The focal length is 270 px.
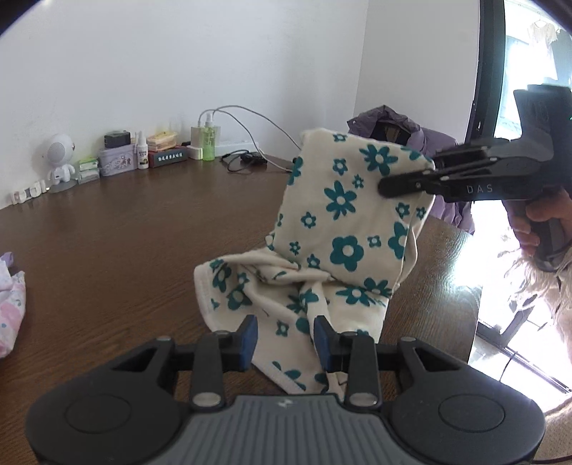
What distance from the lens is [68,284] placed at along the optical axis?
0.212 meters

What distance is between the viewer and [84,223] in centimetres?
31.7

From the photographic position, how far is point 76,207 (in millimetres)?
360

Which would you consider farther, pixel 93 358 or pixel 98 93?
pixel 98 93

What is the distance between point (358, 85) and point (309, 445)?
4.945 feet

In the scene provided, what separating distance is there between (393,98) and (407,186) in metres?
1.236

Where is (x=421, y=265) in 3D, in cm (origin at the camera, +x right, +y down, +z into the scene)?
(18.1, 0.8, 32.4)

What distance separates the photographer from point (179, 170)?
556 mm

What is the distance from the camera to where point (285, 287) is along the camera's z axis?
0.222 metres

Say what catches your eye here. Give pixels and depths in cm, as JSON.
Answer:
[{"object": "purple jacket", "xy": [404, 132], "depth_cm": 83.6}, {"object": "wooden table", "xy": [107, 229], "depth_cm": 31.1}]

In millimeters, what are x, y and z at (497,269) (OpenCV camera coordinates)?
(1147, 53, 1103)

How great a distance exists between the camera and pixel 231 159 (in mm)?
659

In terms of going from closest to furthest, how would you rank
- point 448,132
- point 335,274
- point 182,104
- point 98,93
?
1. point 335,274
2. point 98,93
3. point 182,104
4. point 448,132

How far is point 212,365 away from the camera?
0.076 meters

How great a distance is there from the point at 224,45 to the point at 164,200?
59.4cm

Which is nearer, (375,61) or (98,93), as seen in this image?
(98,93)

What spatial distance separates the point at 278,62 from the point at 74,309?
0.979 m

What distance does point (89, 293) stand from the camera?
20.9 cm
